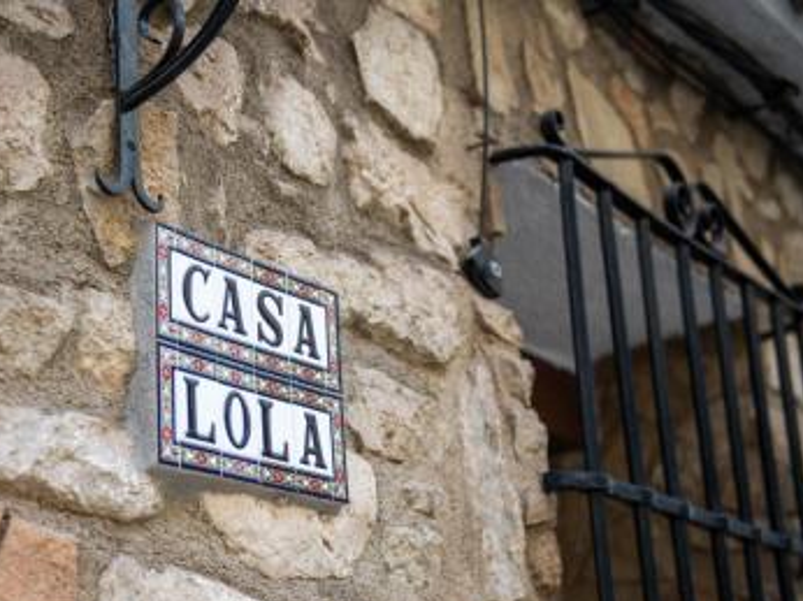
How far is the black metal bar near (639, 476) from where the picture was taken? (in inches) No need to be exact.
88 in.
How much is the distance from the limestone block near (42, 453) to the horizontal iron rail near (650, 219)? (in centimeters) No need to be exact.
102 cm.
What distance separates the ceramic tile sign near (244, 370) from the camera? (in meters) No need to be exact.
1.80 m.
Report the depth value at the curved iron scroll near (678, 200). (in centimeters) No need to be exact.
247 cm.
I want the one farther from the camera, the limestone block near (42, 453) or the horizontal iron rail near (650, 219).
The horizontal iron rail.
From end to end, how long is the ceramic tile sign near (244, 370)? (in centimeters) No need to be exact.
29 cm.
